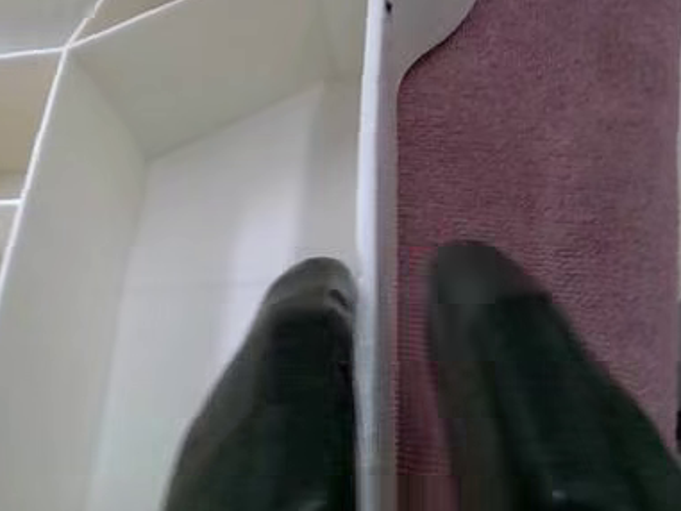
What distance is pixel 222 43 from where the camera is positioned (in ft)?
0.508

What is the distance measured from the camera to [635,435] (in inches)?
2.59

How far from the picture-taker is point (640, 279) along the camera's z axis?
5.35 inches

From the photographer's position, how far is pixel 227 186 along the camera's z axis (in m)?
0.164

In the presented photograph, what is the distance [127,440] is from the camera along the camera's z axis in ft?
0.463

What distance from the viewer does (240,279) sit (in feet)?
0.500

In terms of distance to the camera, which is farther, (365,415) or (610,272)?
(610,272)

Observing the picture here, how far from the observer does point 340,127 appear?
0.534ft

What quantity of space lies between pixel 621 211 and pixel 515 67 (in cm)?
4.2

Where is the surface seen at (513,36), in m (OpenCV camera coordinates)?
(0.040, -0.051, 0.167)

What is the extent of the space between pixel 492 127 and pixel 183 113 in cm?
7.0

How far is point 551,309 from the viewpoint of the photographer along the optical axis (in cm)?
7.7

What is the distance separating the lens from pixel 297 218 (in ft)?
0.514

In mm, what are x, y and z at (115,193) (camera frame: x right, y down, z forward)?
(-50, -14, 159)

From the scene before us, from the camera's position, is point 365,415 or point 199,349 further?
point 199,349

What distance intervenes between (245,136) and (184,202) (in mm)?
21

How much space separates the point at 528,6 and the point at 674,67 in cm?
3.6

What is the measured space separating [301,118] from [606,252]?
7.3 centimetres

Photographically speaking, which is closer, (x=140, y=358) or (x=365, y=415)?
(x=365, y=415)

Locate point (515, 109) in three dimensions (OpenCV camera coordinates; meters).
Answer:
(0.038, -0.032, 0.157)

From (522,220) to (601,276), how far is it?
18mm
